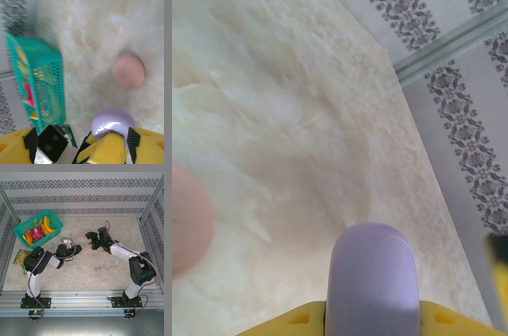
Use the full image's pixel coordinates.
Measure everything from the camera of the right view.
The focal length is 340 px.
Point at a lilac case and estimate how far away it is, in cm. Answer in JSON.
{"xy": [372, 274], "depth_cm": 6.9}
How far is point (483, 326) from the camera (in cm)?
7.4
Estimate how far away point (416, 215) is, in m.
0.426
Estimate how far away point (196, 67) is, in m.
0.185
